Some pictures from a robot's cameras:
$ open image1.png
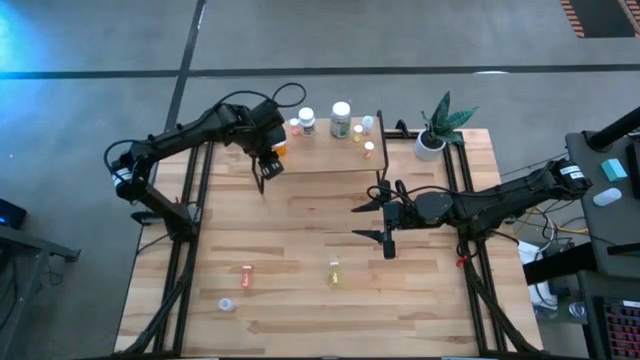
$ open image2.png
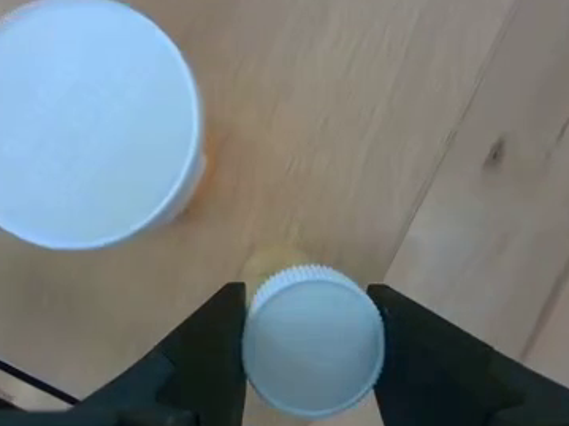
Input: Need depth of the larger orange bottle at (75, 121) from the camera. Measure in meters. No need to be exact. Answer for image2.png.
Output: 0.09 meters
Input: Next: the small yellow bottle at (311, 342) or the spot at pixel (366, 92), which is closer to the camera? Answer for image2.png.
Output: the small yellow bottle at (311, 342)
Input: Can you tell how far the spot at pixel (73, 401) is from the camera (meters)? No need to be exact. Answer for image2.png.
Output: 0.15 meters
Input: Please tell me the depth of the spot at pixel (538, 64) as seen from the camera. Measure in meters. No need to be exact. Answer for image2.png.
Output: 0.30 meters
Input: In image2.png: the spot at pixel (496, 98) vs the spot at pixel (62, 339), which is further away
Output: the spot at pixel (496, 98)
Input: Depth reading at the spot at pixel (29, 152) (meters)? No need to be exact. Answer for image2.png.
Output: 0.08 meters
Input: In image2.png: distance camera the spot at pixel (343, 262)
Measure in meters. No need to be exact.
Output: 0.15 meters
